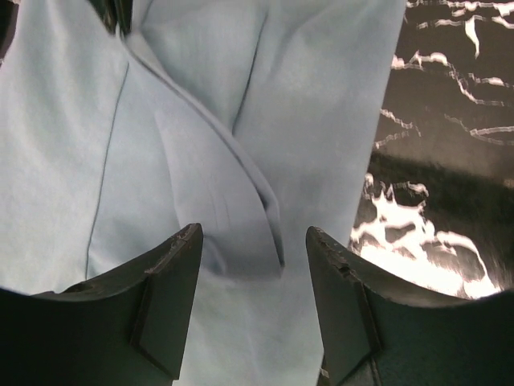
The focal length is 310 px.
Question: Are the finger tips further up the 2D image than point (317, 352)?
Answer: yes

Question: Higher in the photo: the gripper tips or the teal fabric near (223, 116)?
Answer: the teal fabric near (223, 116)

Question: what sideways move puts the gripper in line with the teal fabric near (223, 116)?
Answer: left by 0.020 m

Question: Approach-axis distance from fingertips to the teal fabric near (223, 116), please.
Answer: about 0.082 m

